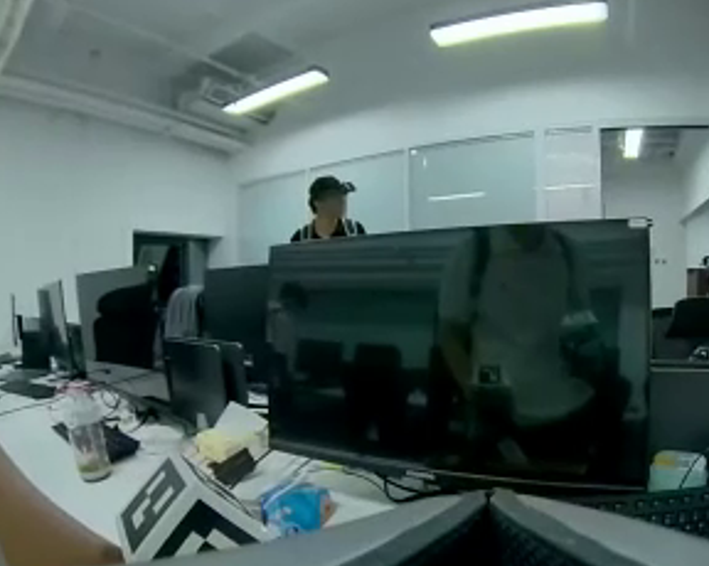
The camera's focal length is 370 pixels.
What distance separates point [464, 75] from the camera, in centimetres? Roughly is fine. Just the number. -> 290
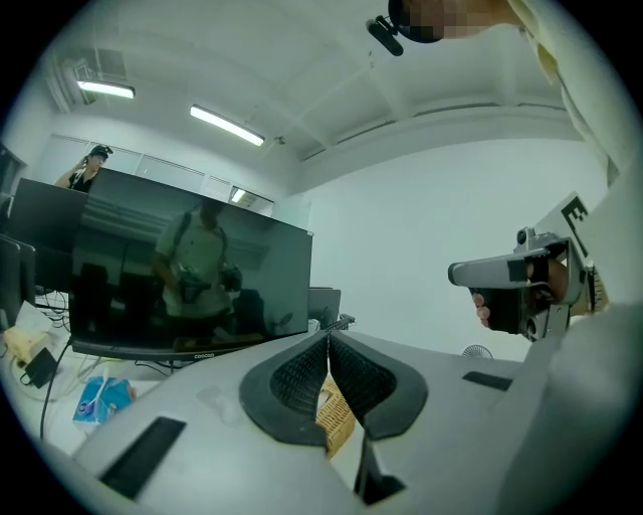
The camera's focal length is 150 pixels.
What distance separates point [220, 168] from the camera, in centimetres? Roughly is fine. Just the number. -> 210
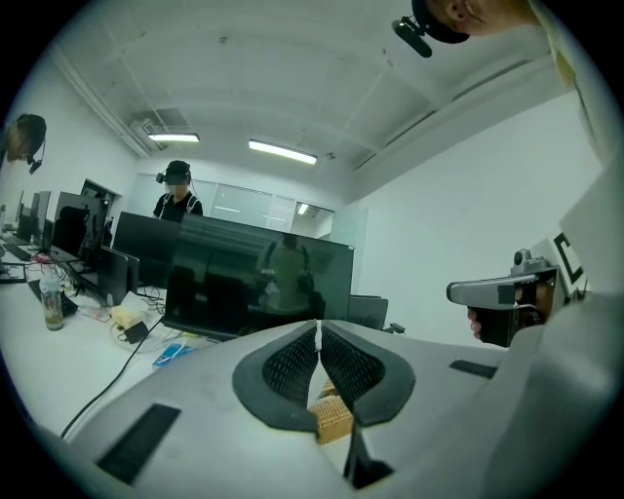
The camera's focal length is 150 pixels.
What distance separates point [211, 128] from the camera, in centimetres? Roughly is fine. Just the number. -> 223
